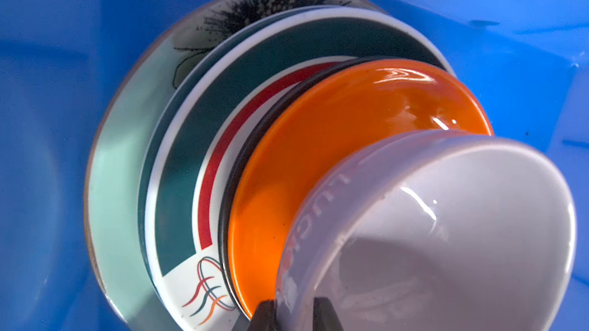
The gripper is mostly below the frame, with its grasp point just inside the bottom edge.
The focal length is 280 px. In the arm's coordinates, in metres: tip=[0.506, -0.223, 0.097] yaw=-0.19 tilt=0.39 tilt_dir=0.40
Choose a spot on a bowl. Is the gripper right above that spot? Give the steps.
Bowl: pixel (449, 267)
Going straight down, the gripper lands at: (287, 322)
Gap right in the image ~ 0.089 m
Gap up in the image ~ -0.007 m (measured parallel to the ground, though from here the point appears above the landing spot)
Image right, in the arm's axes = (cos(yaw), sin(yaw)) = (cos(-0.19), sin(-0.19)) = (0.982, -0.189)
Image up, in the arm's axes = (-sin(yaw), cos(yaw)) = (0.189, 0.982)
Move = gap right * image right + gap up * image up = 0.089 * (0.982, -0.189) + (-0.007) * (0.189, 0.982) = (0.086, -0.024) m
Target = tip + move = (0.506, -0.223) + (0.086, -0.024) = (0.592, -0.247) m
Distance to move = sqrt(0.086**2 + (-0.024)**2) = 0.089 m
Lined up (within 0.02 m)? 0.089 >= 0.02, so no
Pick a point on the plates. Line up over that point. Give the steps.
Plates: pixel (342, 129)
Going straight down, the gripper lands at: (287, 322)
Gap right in the image ~ 0.034 m
Gap up in the image ~ 0.056 m
Image right, in the arm's axes = (cos(yaw), sin(yaw)) = (cos(-0.19), sin(-0.19)) = (0.982, -0.189)
Image up, in the arm's axes = (-sin(yaw), cos(yaw)) = (0.189, 0.982)
Move = gap right * image right + gap up * image up = 0.034 * (0.982, -0.189) + 0.056 * (0.189, 0.982) = (0.044, 0.049) m
Target = tip + move = (0.506, -0.223) + (0.044, 0.049) = (0.550, -0.174) m
Distance to move = sqrt(0.044**2 + 0.049**2) = 0.066 m
Already lined up (within 0.02 m)? 0.066 >= 0.02, so no
